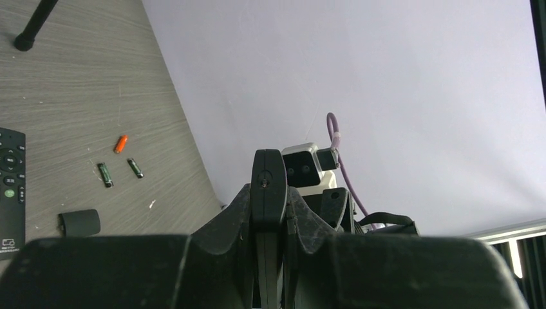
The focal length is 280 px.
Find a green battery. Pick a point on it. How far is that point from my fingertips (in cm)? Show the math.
Where the fingertips would meet: at (267, 189), depth ≈ 14.9 cm
Green battery: at (103, 168), depth ≈ 46.3 cm
Forward = object depth − fingertip depth = 46.3 − 14.9 = 31.4 cm
Right of the fingertips ≈ -28.2 cm
Down from the fingertips ≈ 0.5 cm
Total distance = √(forward² + right² + down²) = √(31.4² + (-28.2)² + 0.5²) = 42.2 cm
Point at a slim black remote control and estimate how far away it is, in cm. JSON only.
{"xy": [12, 138], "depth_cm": 33.1}
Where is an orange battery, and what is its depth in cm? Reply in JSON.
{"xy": [118, 149], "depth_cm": 50.6}
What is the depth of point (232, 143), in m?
0.833
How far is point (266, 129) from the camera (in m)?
0.816
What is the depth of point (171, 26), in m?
0.767
